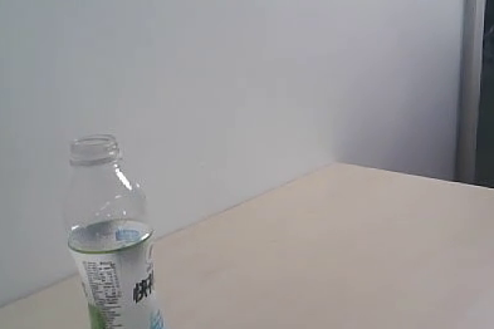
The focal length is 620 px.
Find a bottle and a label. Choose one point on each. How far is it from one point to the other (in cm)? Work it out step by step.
Bottle: at (111, 232), depth ≈ 49.8 cm
Label: at (127, 327), depth ≈ 53.3 cm
Gap across the image ≈ 8.2 cm
Depth gap = 53.3 − 49.8 = 3.5 cm
Straight-line distance = √(gap across the image² + depth gap²) = √(8.2² + 3.5²) = 8.9 cm
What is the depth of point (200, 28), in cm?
85.8
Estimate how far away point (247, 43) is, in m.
0.934
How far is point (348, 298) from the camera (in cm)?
69.0
